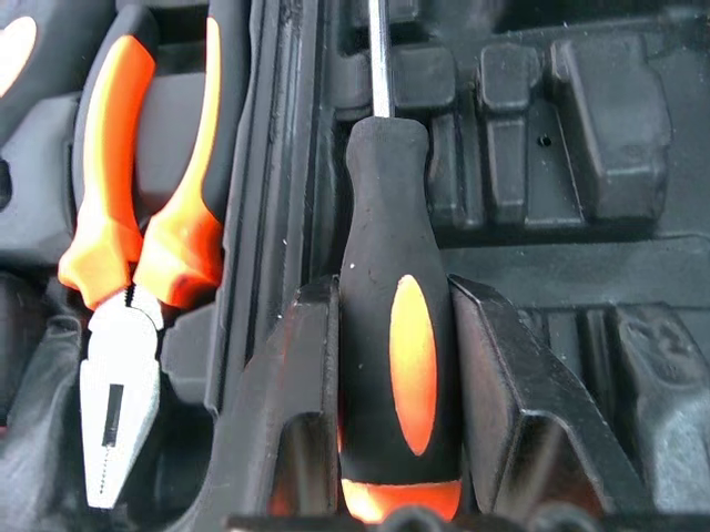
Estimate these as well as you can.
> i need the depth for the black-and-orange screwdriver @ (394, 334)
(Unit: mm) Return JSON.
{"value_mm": 75}
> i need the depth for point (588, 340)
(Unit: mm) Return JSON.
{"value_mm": 99}
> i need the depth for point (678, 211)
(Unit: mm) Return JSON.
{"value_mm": 111}
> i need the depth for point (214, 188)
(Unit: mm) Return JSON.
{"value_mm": 114}
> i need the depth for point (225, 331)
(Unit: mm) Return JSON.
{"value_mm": 99}
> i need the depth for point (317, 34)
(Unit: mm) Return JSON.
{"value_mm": 122}
